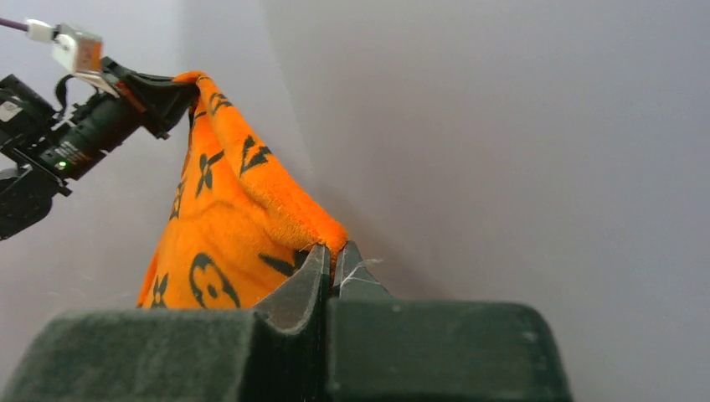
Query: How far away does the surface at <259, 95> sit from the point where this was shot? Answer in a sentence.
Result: The distance between the lens and the surface at <259, 95> is 28.9 inches.
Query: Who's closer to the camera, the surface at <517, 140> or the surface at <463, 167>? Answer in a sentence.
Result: Of the surface at <517, 140> and the surface at <463, 167>, nearest the camera position is the surface at <517, 140>.
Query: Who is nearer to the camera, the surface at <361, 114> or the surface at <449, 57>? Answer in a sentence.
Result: Of the surface at <361, 114> and the surface at <449, 57>, the lower depth value goes to the surface at <449, 57>.
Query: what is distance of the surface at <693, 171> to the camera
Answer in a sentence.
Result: The surface at <693, 171> sits 9.8 inches from the camera.
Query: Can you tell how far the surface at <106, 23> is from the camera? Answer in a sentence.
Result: The range from the camera to the surface at <106, 23> is 23.0 inches.
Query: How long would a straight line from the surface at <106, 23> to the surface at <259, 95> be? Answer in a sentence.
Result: Measured point to point, the surface at <106, 23> and the surface at <259, 95> are 10.6 inches apart.
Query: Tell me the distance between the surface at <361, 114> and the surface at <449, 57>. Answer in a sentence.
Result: As the crow flies, the surface at <361, 114> to the surface at <449, 57> is 8.1 inches.
